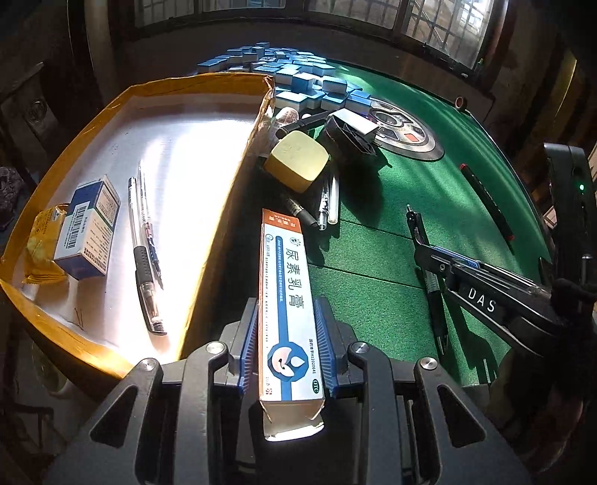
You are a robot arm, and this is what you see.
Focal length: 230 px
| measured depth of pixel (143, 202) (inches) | 6.5 |
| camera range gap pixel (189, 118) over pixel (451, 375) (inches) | 4.2 |
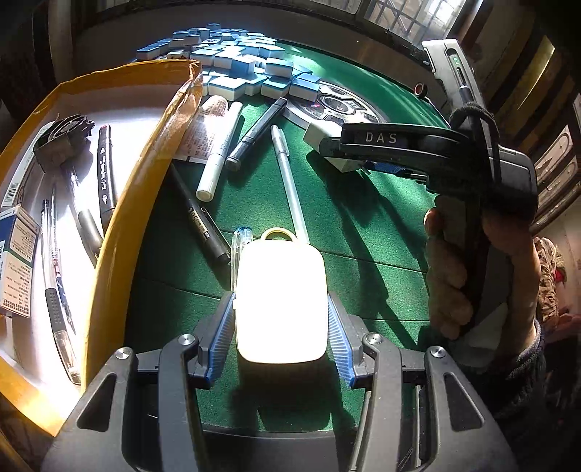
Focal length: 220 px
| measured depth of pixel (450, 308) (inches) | 4.2 |
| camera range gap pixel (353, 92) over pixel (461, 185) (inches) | 10.5 |
